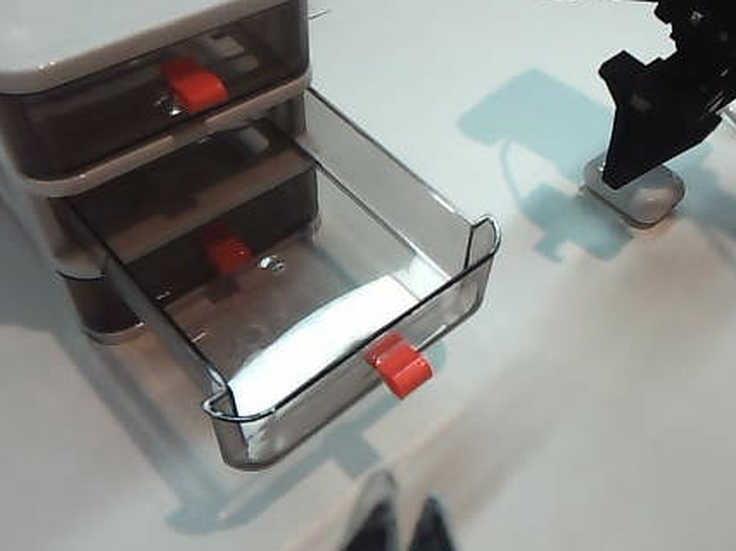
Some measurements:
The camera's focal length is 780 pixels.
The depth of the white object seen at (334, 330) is 39.0 centimetres.
